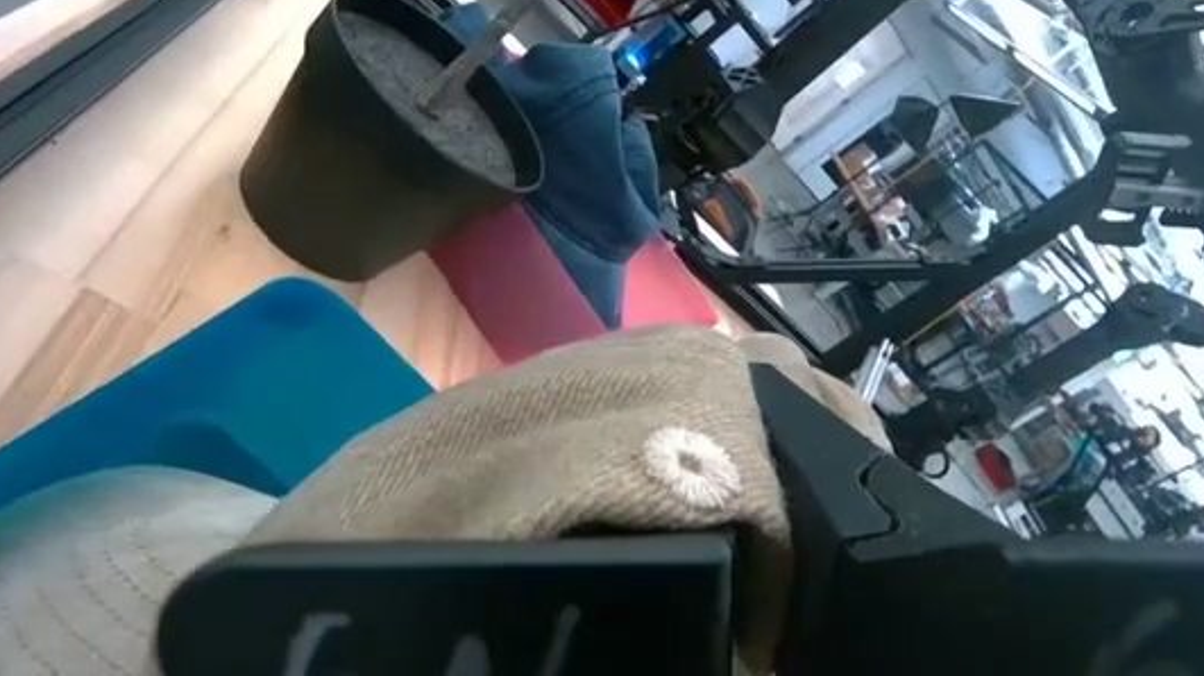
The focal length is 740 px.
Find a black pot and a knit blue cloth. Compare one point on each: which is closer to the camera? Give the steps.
Black pot: at (357, 191), depth ~ 30.8 cm
Knit blue cloth: at (592, 207), depth ~ 42.8 cm
Depths: 30.8 < 42.8
Closer: black pot
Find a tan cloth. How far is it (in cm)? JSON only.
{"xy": [522, 459], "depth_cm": 7.0}
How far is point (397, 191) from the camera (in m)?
0.31
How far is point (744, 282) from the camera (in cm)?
83.7
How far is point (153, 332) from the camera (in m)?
0.26
